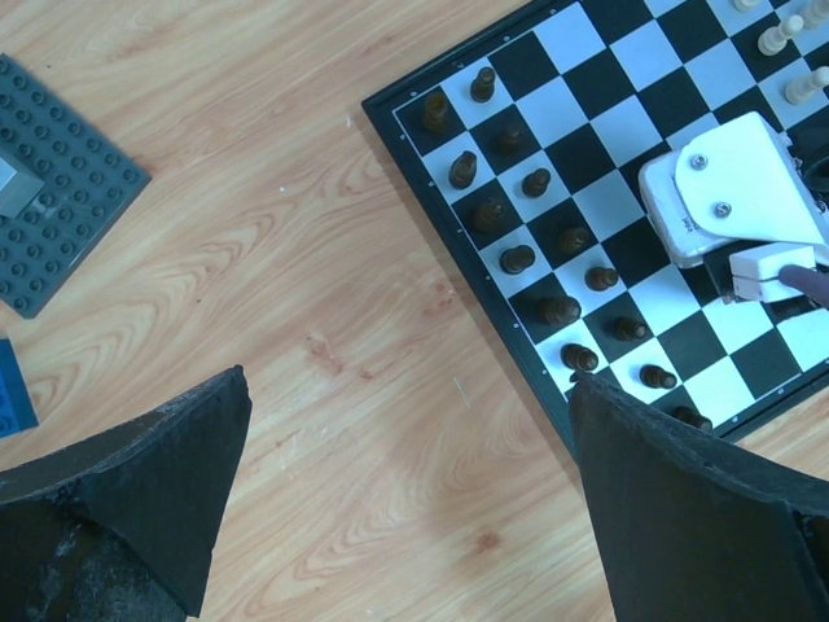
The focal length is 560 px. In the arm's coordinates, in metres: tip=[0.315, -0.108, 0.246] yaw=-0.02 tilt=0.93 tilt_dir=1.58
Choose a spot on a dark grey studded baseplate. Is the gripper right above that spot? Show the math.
Dark grey studded baseplate: pixel (25, 252)
Spot straight below the gripper: (419, 356)
Offset right in the image ≈ -0.262 m
Offset up in the image ≈ 0.065 m
Image right, in the arm's axes = (cos(yaw), sin(yaw)) = (cos(-0.02), sin(-0.02)) = (1.000, -0.020)
Image up, in the arm's axes = (-sin(yaw), cos(yaw)) = (0.020, 1.000)
Move = offset right * image right + offset up * image up = -0.262 * (1.000, -0.020) + 0.065 * (0.020, 1.000) = (-0.261, 0.070) m
New position = tip + move = (0.315, -0.108) + (-0.261, 0.070) = (0.054, -0.038) m
Length of the move = sqrt((-0.261)^2 + 0.070^2) = 0.270 m
Lined up (within 0.02 m)? 0.270 >= 0.02, so no
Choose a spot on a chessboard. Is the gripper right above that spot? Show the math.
Chessboard: pixel (523, 126)
Spot straight below the gripper: (419, 356)
Offset right in the image ≈ 0.066 m
Offset up in the image ≈ 0.150 m
Image right, in the arm's axes = (cos(yaw), sin(yaw)) = (cos(-0.02), sin(-0.02)) = (1.000, -0.020)
Image up, in the arm's axes = (-sin(yaw), cos(yaw)) = (0.020, 1.000)
Move = offset right * image right + offset up * image up = 0.066 * (1.000, -0.020) + 0.150 * (0.020, 1.000) = (0.069, 0.149) m
New position = tip + move = (0.315, -0.108) + (0.069, 0.149) = (0.384, 0.041) m
Length of the move = sqrt(0.069^2 + 0.149^2) = 0.164 m
Lined up (within 0.02 m)? 0.164 >= 0.02, so no
